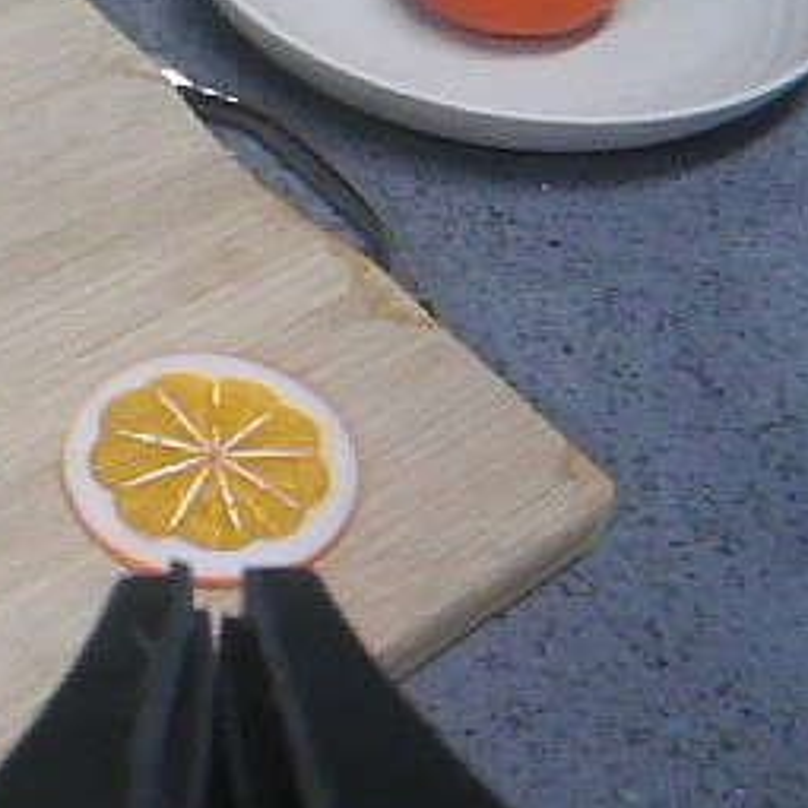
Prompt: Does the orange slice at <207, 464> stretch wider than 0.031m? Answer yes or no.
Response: yes

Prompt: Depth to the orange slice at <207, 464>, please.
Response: ~305mm

